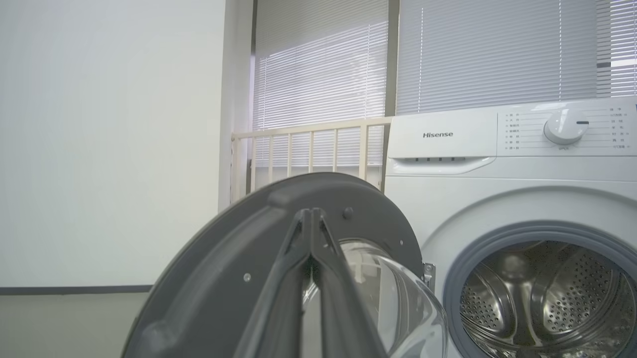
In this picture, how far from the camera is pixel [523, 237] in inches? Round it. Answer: 17 in.
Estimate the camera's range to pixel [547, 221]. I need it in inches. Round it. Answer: 16 in.
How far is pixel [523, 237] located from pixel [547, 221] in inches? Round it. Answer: 2 in.
